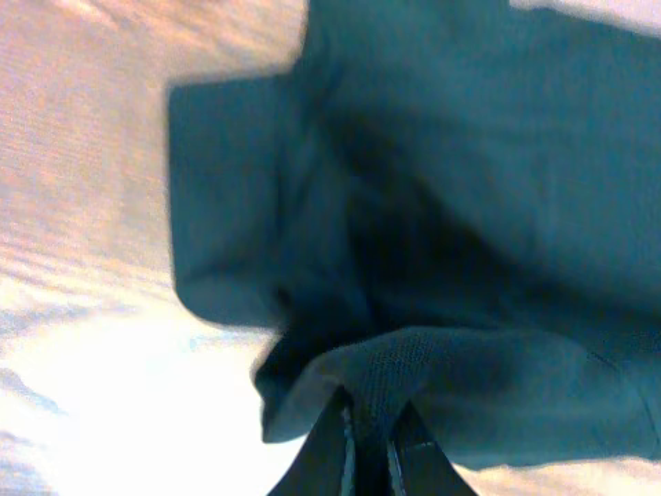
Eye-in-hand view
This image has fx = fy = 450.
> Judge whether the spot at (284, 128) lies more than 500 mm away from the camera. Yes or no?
no
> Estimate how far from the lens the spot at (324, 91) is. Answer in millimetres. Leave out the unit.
322
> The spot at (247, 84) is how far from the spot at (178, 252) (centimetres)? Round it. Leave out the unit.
13
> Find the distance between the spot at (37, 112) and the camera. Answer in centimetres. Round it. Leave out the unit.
29
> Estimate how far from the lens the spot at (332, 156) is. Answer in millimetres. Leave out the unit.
315
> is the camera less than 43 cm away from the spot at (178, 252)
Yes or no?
yes
